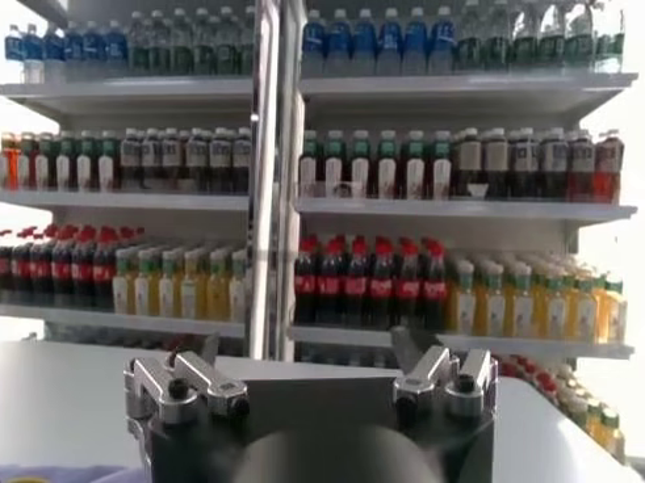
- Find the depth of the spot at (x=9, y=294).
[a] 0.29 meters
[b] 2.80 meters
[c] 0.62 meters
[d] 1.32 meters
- d
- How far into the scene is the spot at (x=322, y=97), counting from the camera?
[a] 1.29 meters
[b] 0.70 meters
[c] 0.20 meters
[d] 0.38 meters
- a
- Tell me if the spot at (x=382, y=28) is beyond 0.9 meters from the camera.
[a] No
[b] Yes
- b
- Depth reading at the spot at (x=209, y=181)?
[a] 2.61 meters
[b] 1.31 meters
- b
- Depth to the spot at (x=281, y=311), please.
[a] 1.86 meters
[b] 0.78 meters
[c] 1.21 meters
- c
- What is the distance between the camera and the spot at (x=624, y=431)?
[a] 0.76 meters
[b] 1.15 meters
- b
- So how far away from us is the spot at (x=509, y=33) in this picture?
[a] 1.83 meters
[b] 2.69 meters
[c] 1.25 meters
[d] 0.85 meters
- c
